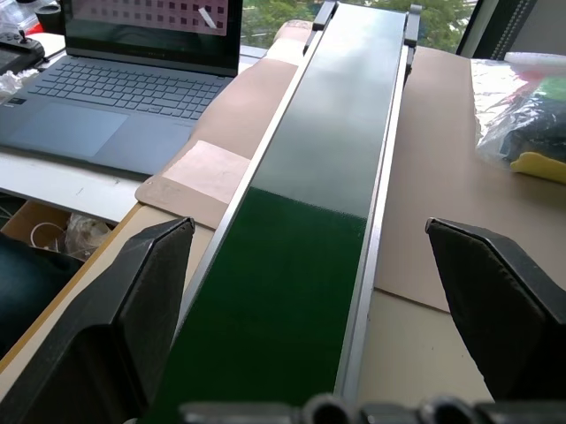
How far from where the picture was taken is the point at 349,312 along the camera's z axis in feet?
0.55

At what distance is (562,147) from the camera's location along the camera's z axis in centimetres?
30.4

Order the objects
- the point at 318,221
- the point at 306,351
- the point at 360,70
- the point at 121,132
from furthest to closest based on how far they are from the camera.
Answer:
the point at 121,132 → the point at 360,70 → the point at 318,221 → the point at 306,351

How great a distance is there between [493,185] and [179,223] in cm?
32.1

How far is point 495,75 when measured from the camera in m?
0.41

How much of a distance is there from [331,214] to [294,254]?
0.115ft

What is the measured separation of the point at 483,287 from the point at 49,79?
640 millimetres

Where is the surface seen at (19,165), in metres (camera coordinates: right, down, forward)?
(-0.316, -0.058, 0.410)

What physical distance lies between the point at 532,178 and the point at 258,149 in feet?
0.90

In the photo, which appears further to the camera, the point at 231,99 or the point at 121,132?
the point at 121,132

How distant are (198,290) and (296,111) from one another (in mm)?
155

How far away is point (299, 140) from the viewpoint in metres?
0.24

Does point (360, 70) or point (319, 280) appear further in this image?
point (360, 70)

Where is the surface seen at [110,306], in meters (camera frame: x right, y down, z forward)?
(-0.030, 0.016, 0.060)

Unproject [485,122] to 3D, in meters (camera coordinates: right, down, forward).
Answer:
(0.203, -0.092, 0.346)

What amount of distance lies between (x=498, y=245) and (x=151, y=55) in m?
0.59

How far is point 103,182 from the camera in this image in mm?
395

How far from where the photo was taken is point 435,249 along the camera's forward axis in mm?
100

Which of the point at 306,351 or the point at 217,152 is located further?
the point at 217,152

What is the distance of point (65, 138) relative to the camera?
0.43 m

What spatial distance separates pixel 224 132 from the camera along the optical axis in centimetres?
33.0

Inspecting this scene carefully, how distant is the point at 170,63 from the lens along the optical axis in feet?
1.78

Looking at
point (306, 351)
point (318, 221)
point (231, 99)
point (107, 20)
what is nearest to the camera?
point (306, 351)
